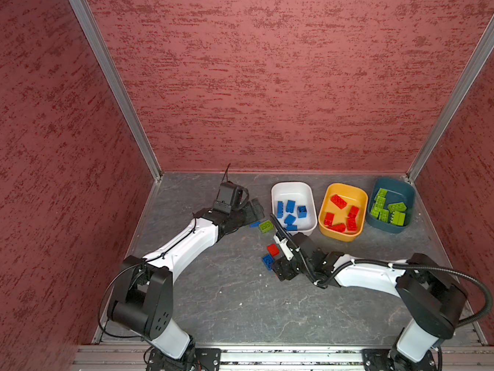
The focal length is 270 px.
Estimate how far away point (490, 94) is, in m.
0.84
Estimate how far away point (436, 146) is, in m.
1.11
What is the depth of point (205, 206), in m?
1.12
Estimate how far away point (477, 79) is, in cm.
88.7
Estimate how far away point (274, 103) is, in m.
0.99
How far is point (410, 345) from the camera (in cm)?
61.1
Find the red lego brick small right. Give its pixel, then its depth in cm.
(336, 199), 112.1 cm
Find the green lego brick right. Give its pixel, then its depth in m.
(381, 198), 1.113 m
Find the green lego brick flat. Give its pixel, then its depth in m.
(397, 206), 1.098 m
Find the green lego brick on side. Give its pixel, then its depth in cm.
(398, 218), 104.4 cm
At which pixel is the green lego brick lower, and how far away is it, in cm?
(379, 204), 108.1 cm
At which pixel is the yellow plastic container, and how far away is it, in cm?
(343, 211), 109.7 cm
